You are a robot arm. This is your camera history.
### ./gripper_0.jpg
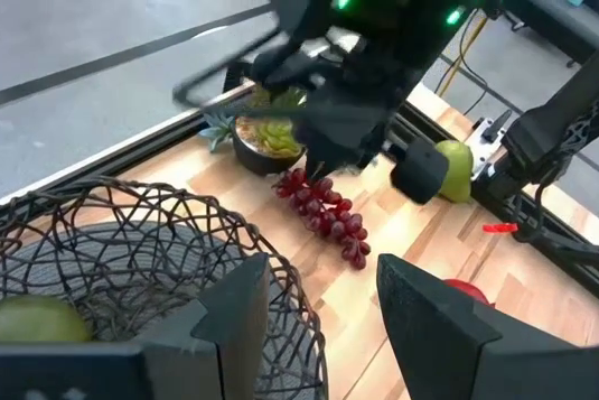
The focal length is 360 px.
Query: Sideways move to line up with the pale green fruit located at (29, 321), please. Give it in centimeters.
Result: Left 20.8 cm.
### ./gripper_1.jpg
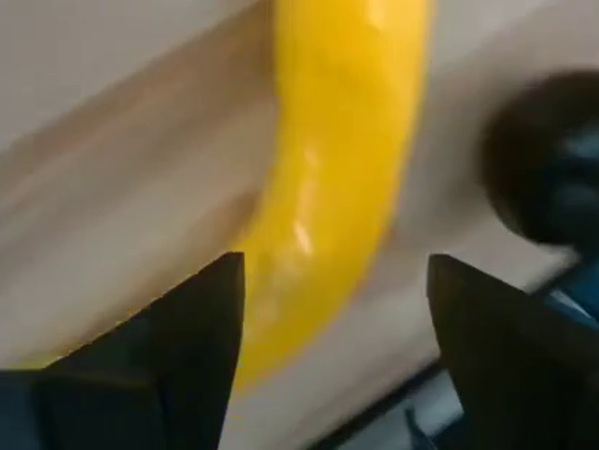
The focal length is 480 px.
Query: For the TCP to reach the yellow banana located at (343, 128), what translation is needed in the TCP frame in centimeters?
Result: Right 0.0 cm, up 3.3 cm and forward 0.4 cm.
